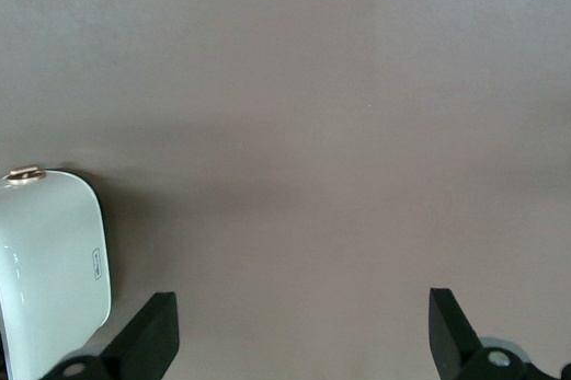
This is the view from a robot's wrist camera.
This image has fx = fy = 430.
The side of the gripper that the toaster is on is the left.
Moving straight along its axis, the tool tip reaches the level of the toaster after 26.8 centimeters.
